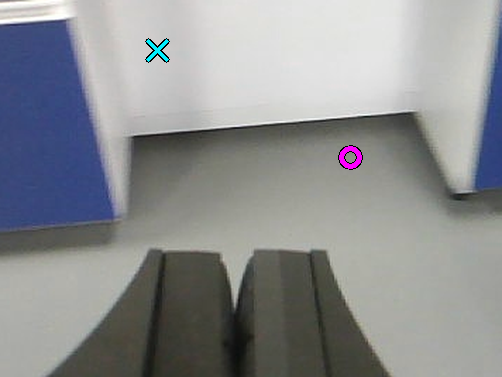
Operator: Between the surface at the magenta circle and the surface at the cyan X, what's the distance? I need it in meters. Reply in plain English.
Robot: The surface at the magenta circle and the surface at the cyan X sit about 0.48 meters from each other.
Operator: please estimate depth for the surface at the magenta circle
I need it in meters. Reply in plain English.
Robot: The image puts the surface at the magenta circle at a depth of 1.51 meters.
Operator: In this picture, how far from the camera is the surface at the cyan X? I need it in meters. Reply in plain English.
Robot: Looking through the camera, the surface at the cyan X is about 1.35 meters away.
